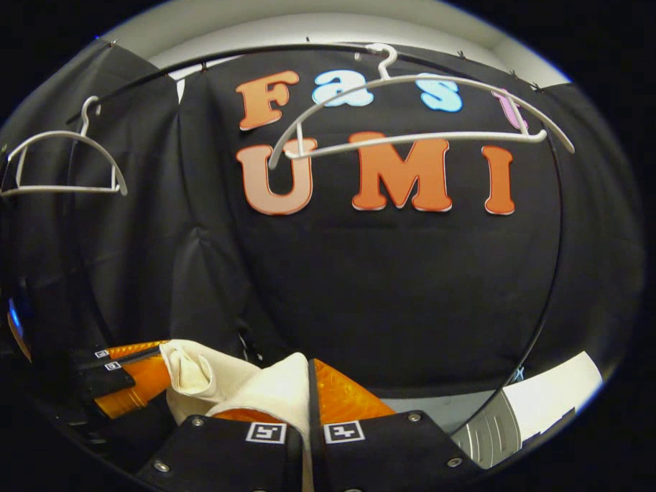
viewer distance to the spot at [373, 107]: 27.7 inches.
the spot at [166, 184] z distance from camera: 29.0 inches.
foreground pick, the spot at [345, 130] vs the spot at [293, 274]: The spot at [345, 130].
